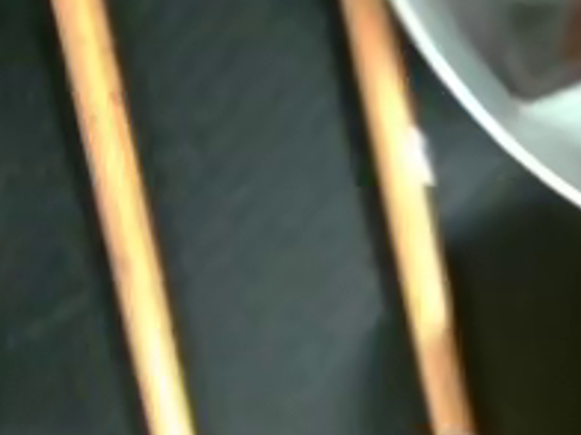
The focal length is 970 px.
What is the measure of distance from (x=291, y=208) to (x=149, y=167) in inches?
0.99

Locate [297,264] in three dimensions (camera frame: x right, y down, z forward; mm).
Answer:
(1, 8, 168)

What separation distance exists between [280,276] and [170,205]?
0.90 inches

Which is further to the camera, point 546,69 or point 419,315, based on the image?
point 419,315

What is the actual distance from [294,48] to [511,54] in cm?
3.5

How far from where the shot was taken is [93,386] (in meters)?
0.17

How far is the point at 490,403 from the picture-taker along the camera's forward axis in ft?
0.59

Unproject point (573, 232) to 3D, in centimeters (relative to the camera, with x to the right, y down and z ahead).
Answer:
(4.9, 0.2, 17.0)

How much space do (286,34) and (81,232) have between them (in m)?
0.05

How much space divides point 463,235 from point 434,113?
0.02 m

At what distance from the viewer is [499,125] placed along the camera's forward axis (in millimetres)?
140

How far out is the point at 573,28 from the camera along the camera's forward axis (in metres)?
0.13

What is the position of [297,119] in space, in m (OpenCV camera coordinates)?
(0.001, -0.016, 0.160)

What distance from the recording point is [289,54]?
15.6 cm

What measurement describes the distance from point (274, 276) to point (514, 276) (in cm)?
4.2

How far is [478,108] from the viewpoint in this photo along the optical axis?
0.456ft

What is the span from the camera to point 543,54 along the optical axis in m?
0.14

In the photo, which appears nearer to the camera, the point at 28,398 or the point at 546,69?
the point at 546,69

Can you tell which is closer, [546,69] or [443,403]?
[546,69]

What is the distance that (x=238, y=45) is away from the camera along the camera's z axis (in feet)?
0.51

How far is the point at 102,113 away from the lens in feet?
0.51
